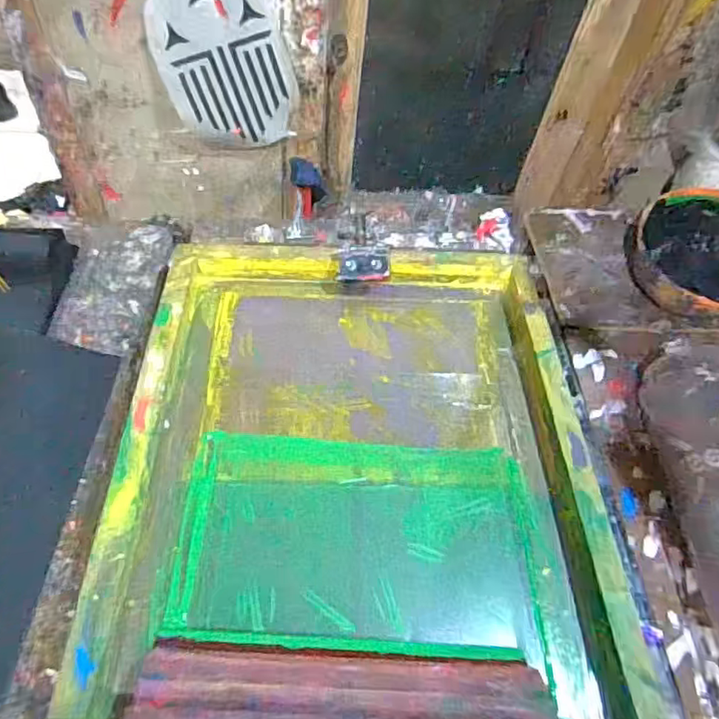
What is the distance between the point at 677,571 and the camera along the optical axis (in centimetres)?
59.8

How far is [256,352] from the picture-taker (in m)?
0.674

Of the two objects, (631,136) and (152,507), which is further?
(631,136)

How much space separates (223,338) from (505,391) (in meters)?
0.334

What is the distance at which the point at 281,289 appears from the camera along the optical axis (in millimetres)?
744

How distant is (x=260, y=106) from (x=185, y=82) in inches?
3.95

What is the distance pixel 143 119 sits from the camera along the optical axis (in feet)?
2.505

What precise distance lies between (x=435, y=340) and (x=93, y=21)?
567 mm

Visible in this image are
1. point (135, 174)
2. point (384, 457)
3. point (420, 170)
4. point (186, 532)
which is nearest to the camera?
point (186, 532)

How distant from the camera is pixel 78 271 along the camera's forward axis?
0.742 metres

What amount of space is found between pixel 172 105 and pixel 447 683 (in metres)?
0.725

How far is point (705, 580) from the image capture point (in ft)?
1.859

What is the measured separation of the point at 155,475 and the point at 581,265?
0.619 meters

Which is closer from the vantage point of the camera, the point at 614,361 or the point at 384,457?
the point at 384,457

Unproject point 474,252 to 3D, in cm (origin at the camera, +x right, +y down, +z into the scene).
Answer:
(14.3, -14.0, 76.3)

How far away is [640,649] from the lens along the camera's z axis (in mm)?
492

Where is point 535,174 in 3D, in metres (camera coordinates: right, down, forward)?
(0.282, -0.306, 0.979)

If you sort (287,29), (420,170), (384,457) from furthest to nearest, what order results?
(420,170) > (287,29) > (384,457)

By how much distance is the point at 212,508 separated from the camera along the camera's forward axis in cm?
55.3

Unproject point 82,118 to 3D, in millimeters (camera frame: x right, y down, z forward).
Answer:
(-388, -336, 752)

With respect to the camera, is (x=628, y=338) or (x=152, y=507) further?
(x=628, y=338)

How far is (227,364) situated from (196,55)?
0.390m

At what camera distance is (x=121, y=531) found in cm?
49.6
